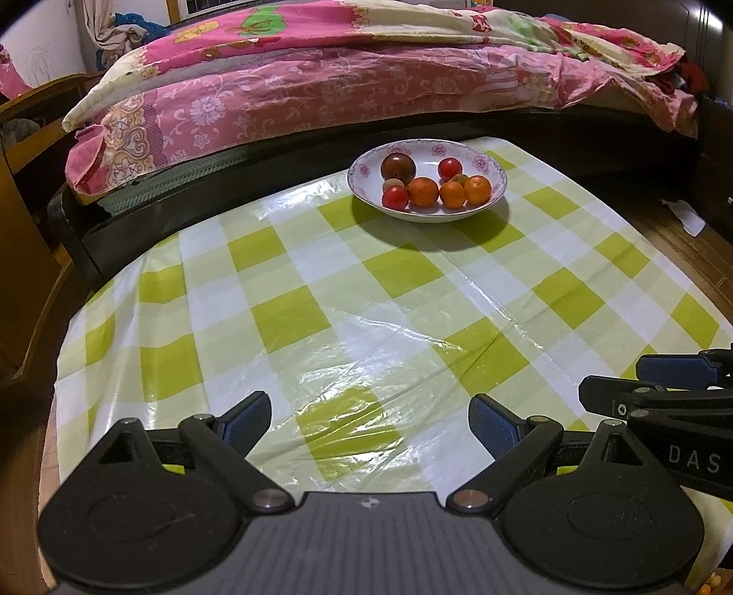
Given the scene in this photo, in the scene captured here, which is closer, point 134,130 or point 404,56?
point 134,130

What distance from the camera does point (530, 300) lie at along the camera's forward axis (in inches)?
10.65

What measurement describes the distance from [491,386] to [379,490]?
104 mm

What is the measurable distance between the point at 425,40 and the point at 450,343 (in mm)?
443

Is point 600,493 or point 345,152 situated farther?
point 345,152

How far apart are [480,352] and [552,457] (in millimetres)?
169

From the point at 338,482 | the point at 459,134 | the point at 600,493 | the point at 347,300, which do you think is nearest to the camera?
the point at 600,493

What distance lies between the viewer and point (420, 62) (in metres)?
0.369

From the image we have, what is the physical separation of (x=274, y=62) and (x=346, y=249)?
272mm

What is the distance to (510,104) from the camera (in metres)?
0.449

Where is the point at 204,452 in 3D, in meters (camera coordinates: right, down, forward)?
(-0.041, 0.034, 0.073)

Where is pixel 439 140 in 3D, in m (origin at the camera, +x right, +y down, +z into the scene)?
(0.094, -0.235, 0.406)

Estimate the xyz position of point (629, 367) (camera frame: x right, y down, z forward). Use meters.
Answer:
(0.211, 0.042, 0.214)

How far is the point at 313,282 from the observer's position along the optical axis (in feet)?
1.003

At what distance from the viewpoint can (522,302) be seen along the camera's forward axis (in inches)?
10.62

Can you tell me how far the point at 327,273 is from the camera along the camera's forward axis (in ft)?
1.023

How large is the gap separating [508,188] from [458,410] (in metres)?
0.302

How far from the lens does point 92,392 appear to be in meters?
0.247

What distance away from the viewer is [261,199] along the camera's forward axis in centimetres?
39.3

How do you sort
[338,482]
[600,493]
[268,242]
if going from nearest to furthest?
[600,493] → [338,482] → [268,242]

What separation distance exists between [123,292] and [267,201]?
8.29 inches

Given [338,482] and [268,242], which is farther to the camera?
[268,242]

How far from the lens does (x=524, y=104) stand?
455mm
